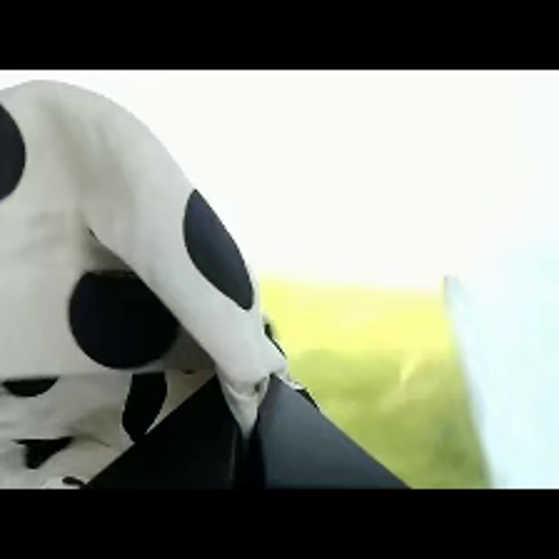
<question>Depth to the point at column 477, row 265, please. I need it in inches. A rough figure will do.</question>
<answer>17 in.</answer>
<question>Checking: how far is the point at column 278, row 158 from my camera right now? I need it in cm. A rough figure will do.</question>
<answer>45 cm.</answer>
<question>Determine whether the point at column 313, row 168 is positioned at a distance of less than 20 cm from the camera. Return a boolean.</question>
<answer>False</answer>
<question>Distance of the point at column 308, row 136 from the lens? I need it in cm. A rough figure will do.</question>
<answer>45 cm.</answer>
